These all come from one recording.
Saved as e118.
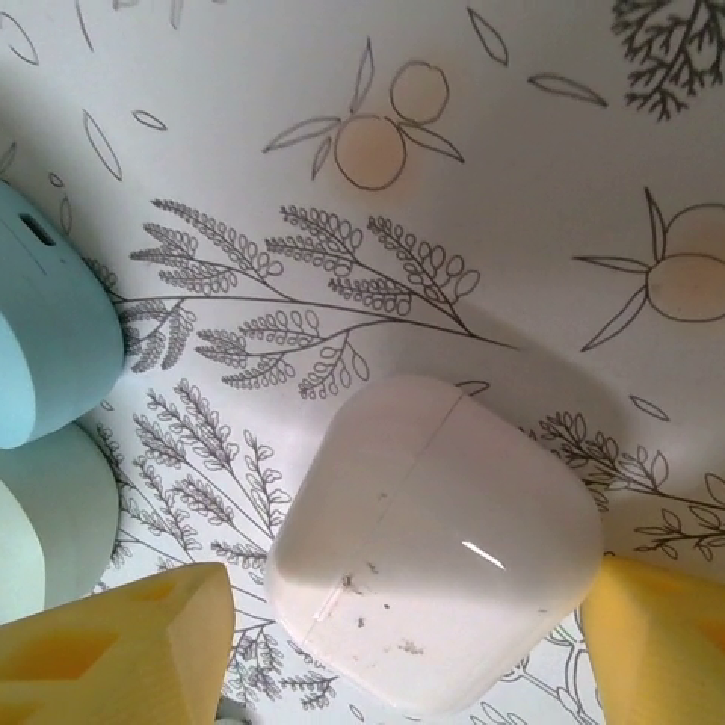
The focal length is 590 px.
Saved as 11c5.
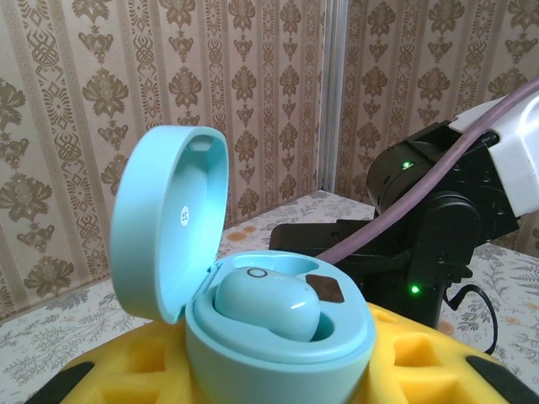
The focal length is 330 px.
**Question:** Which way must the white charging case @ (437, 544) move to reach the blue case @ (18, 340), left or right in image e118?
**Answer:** left

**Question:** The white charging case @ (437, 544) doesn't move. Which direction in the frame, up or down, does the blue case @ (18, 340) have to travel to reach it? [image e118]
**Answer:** down

